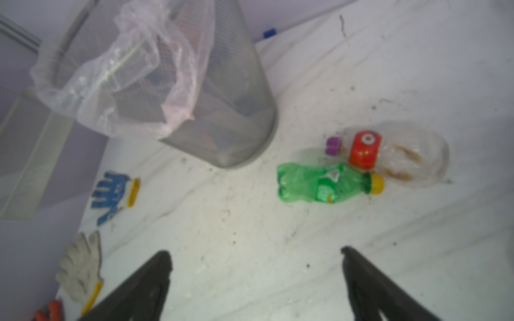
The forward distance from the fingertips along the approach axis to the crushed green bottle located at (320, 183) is 16 centimeters.
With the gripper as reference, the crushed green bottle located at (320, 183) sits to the right.
